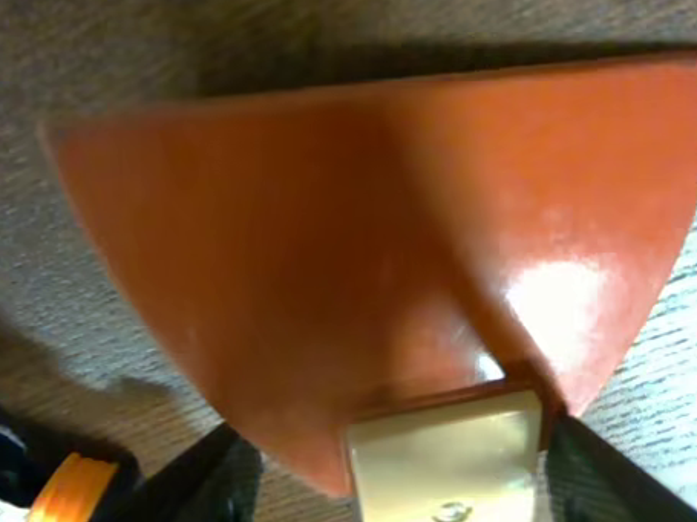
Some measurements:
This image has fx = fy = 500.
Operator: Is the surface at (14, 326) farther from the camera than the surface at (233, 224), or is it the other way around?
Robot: surface at (14, 326)
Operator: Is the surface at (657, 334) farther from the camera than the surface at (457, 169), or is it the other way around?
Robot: surface at (657, 334)
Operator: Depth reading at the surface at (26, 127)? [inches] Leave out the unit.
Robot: 3.3
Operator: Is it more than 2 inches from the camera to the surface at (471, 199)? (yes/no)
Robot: Yes
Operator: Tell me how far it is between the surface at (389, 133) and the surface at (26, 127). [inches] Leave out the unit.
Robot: 2.4
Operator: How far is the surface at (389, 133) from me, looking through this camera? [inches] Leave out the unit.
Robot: 2.6
